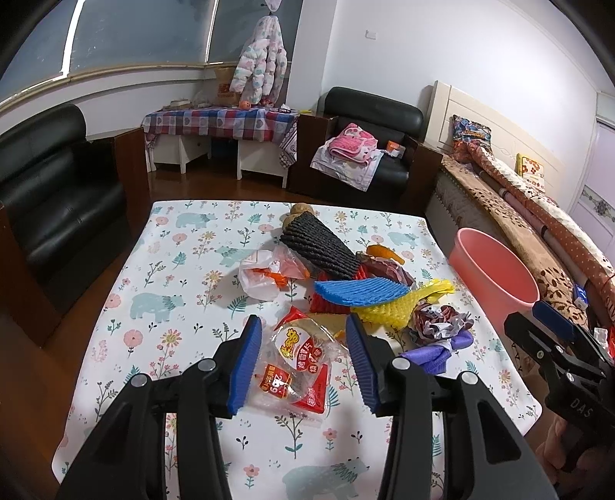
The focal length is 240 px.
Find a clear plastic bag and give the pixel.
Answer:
[261,273]

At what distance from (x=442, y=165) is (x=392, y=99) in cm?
85.2

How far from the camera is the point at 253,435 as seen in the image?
0.14m

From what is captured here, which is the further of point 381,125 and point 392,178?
point 381,125

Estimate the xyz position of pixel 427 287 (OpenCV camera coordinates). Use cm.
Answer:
(15.7, 3.3, 27.5)

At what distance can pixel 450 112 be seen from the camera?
136.0cm

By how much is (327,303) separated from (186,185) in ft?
5.47

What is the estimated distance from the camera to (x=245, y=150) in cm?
147.0

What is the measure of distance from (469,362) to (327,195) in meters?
1.38

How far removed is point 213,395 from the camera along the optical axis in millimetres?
64

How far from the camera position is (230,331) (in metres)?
0.21

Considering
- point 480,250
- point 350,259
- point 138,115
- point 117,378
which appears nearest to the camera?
point 117,378

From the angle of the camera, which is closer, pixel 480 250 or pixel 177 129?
pixel 480 250

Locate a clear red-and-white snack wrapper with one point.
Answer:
[296,365]

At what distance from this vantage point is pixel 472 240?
418 millimetres

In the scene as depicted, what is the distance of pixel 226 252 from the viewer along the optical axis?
0.982ft

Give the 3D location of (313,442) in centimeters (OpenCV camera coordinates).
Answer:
(0.7, 14.1, 14.5)

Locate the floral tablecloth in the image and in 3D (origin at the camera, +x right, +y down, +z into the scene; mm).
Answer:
[185, 277], at (-142, 19, 254)

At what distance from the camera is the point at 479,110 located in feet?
4.11

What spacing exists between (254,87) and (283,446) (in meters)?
1.83
